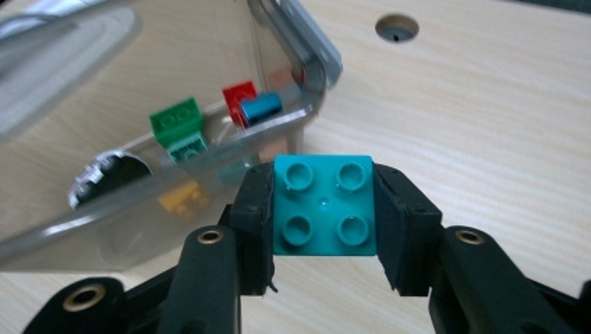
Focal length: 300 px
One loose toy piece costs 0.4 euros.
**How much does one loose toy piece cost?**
One loose toy piece costs 0.4 euros.

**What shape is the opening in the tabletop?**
Round

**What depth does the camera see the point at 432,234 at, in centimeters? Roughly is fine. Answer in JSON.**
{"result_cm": 7}

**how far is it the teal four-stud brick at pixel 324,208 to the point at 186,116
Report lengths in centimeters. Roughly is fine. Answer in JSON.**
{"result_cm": 24}

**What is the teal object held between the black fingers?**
A toy building brick

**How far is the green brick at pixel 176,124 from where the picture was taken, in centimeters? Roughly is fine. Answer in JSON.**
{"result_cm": 29}

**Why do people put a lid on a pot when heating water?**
A lid keeps heat in, so the water boils sooner.

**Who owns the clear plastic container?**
The photo can't tell me who owns the container.

